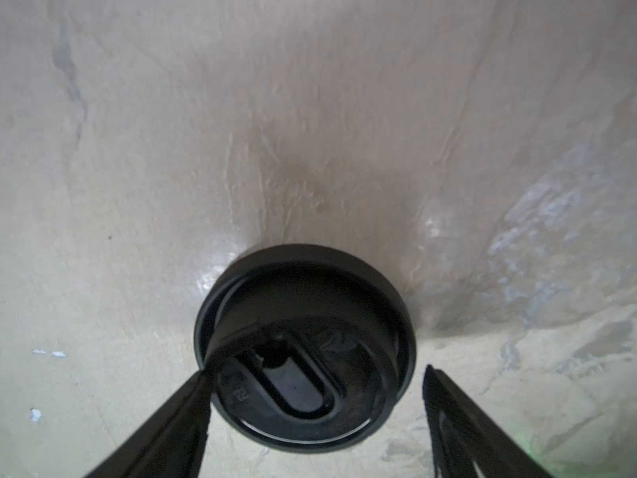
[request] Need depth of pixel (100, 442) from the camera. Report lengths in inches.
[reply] ~6.1 in
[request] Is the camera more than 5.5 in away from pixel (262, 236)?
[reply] no
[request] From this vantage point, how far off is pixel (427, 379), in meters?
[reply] ~0.097 m
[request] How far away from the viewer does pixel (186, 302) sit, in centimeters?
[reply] ~11.4 cm
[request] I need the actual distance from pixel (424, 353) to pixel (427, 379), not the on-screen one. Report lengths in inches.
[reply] ~0.8 in
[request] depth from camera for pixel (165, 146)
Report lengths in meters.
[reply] ~0.089 m
